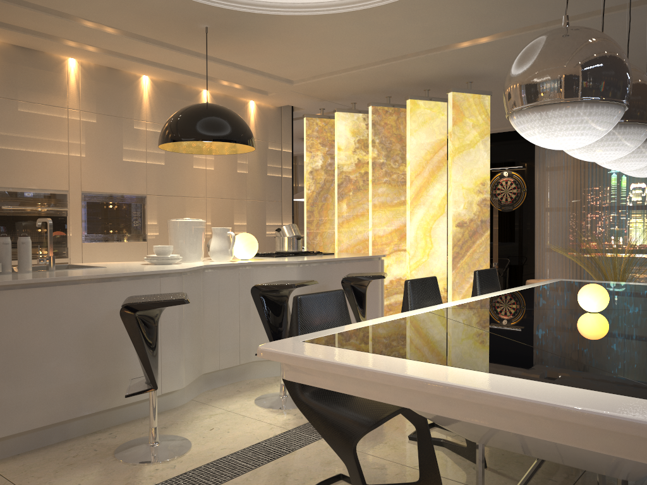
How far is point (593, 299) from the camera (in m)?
2.38
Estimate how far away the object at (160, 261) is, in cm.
393.2
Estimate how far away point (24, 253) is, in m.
3.11
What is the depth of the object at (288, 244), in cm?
519.7
